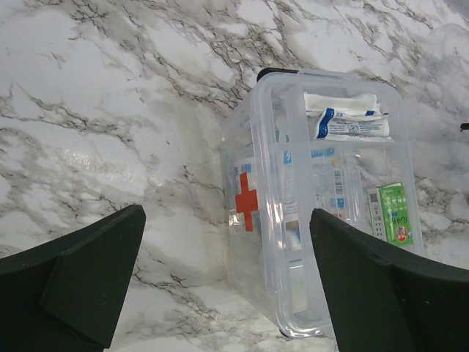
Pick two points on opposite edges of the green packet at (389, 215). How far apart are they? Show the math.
Physical size ≈ 3.3 cm
Edge pixels: (371, 219), (407, 212)
Size in the image = √((407 − 371)² + (219 − 212)²) = 37 px
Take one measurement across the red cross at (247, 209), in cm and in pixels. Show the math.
Physical size ≈ 5.6 cm
Edge pixels: (242, 174), (251, 231)
Size in the image = √((251 − 242)² + (231 − 174)²) = 58 px
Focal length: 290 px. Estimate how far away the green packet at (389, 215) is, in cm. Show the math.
Distance = focal length × physical size / size in the image = 290 × 3.3 / 37 = 25.9 cm
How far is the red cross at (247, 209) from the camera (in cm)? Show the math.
Distance = focal length × physical size / size in the image = 290 × 5.6 / 58 = 28.0 cm
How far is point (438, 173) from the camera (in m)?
0.479
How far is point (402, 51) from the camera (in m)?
0.481
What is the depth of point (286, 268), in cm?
21.8
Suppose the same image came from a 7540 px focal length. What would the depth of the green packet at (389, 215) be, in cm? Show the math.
Distance = focal length × physical size / size in the image = 7540 × 3.3 / 37 = 672.5 cm
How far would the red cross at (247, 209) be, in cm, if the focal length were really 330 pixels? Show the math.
Distance = focal length × physical size / size in the image = 330 × 5.6 / 58 = 31.9 cm
